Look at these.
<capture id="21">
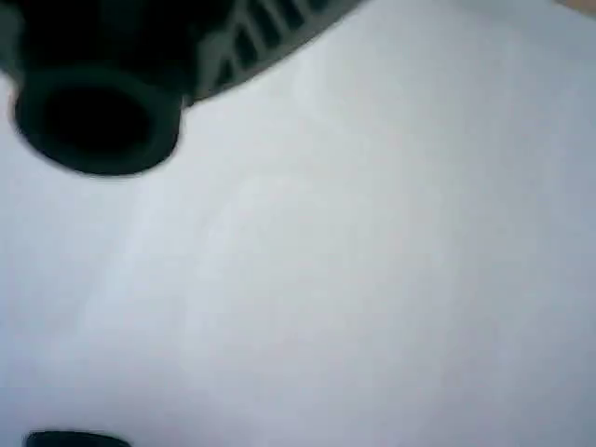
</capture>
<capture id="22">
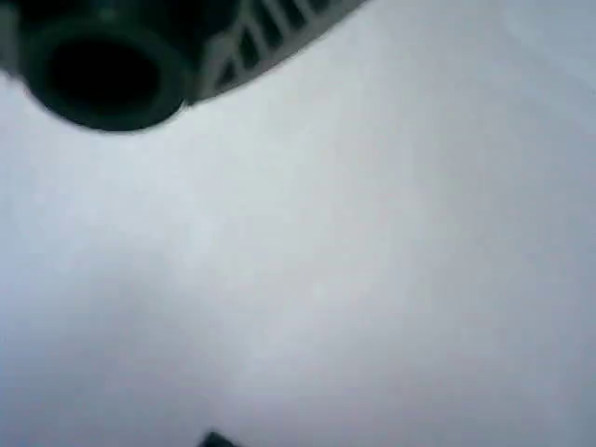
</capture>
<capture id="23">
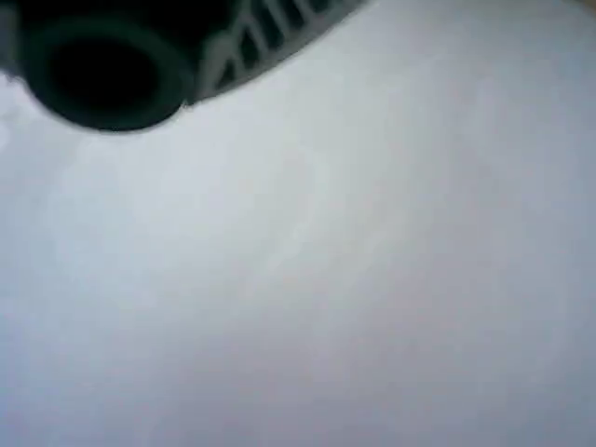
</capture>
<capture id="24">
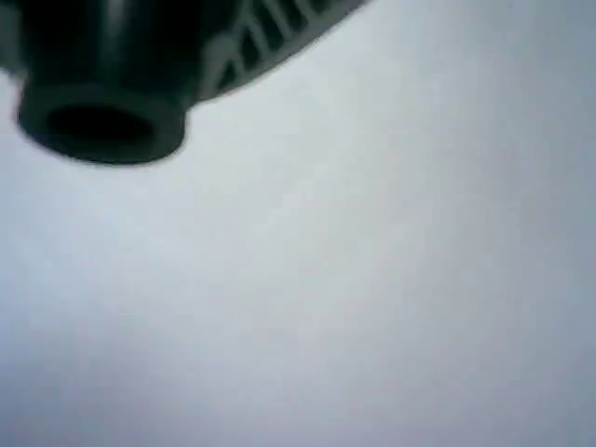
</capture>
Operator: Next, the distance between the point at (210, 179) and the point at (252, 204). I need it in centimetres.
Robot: About 2.2 centimetres, straight-line.
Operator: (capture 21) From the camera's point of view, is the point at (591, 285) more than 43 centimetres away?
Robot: no
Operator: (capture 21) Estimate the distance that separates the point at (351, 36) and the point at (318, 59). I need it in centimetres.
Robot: Roughly 1.7 centimetres in a straight line.
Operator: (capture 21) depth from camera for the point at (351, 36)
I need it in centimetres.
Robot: About 18.5 centimetres from the camera.
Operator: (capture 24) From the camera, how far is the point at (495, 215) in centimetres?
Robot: Its depth is about 19.1 centimetres.
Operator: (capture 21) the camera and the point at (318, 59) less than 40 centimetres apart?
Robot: yes
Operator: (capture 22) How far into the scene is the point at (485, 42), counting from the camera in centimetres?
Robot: 14.5 centimetres or so.
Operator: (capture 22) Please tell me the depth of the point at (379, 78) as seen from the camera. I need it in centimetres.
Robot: The point at (379, 78) sits about 15.3 centimetres away.
